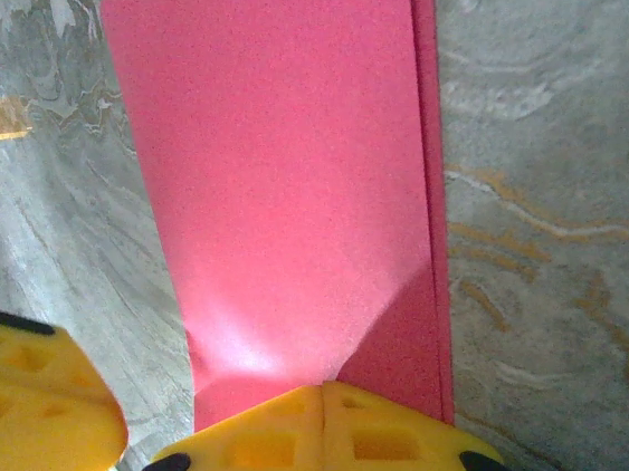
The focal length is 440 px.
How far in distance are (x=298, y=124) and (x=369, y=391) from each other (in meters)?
0.05

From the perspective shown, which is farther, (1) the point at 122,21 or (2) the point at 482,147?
(1) the point at 122,21

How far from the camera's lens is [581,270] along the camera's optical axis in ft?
0.16

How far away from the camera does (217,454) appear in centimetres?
6.4

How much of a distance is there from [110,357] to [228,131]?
0.663ft

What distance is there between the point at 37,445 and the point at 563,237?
0.367ft

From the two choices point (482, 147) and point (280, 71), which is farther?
point (280, 71)

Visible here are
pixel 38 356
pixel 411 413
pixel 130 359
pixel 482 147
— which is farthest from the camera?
pixel 130 359

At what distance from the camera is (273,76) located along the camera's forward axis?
77 millimetres

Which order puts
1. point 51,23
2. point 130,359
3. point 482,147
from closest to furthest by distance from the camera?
point 482,147 < point 51,23 < point 130,359

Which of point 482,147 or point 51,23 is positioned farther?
point 51,23

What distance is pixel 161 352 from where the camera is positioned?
17.2cm

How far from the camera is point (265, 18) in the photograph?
75 mm

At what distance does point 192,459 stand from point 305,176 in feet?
0.16

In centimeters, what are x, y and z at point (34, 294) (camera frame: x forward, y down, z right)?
(40.0, 5.4, -25.7)

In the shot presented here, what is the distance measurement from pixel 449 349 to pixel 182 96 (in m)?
0.08

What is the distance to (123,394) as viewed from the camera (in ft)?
0.81

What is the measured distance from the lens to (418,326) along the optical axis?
6.9 cm

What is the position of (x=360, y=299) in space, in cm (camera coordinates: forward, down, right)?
(7.7, 1.1, 0.8)

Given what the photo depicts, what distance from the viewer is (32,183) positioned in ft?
0.85

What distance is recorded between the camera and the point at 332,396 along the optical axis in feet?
0.27

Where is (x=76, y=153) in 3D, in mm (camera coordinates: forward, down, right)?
(179, -34, -97)

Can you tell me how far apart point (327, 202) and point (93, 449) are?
0.278 feet
